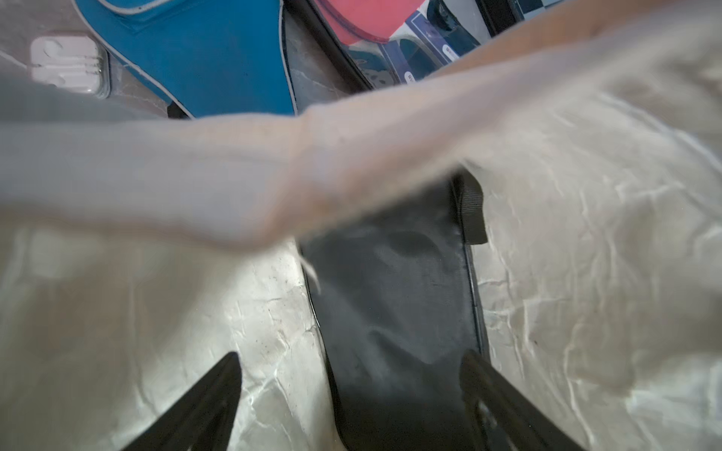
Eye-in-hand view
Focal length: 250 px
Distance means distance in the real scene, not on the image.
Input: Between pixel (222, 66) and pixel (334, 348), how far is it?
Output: About 29.6 cm apart.
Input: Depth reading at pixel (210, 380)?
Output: It's about 7.8 cm away.
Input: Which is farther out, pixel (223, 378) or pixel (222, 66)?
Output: Pixel (222, 66) lies farther out.
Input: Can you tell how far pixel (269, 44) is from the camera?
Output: It's 27.4 cm away.
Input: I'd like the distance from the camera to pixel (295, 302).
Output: Depth: 25.3 cm.
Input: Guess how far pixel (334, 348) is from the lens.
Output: That's 25.6 cm.
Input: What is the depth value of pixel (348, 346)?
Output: I'd say 25.8 cm.
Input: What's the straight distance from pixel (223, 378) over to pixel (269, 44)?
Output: Close to 30.1 cm.
